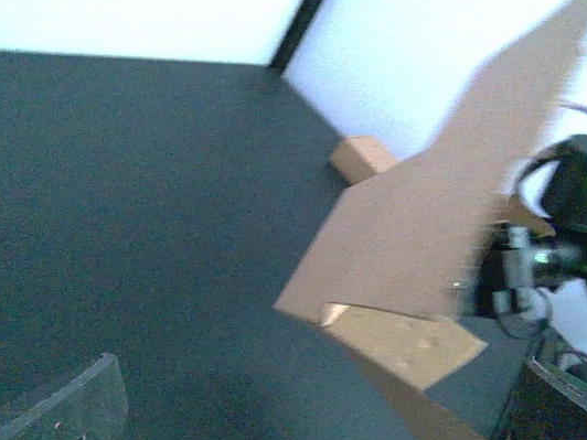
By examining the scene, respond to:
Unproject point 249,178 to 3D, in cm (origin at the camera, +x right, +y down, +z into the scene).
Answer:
(-5.9, -5.7, 60.7)

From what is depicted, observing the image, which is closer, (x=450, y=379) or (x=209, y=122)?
(x=450, y=379)

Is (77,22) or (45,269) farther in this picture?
(77,22)

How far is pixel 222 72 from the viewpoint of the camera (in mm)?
785

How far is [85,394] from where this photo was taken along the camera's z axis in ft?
0.267

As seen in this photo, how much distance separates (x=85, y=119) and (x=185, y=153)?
12.1cm

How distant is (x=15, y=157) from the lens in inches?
17.43

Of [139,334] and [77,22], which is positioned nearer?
[139,334]

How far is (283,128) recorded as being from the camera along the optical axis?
753mm

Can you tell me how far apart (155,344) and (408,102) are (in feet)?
2.065

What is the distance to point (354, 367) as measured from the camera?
46.2 centimetres

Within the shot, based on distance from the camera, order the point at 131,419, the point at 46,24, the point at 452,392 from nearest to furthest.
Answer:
1. the point at 131,419
2. the point at 452,392
3. the point at 46,24

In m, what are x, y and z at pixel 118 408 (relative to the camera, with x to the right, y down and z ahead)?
(-0.038, 0.041, 0.095)

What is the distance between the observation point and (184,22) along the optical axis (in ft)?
2.354

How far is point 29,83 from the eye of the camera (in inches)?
20.77

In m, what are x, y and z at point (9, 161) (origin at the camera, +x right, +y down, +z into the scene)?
(-0.276, -0.057, 0.436)

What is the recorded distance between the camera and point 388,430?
1.401 feet

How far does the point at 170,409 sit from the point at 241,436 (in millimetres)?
62

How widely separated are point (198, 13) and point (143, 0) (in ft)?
0.338

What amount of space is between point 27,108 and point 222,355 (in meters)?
0.352

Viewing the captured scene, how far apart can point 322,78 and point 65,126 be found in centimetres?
54.3

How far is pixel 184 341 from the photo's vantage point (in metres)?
0.390

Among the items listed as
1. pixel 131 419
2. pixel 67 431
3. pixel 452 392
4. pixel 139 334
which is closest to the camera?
pixel 67 431
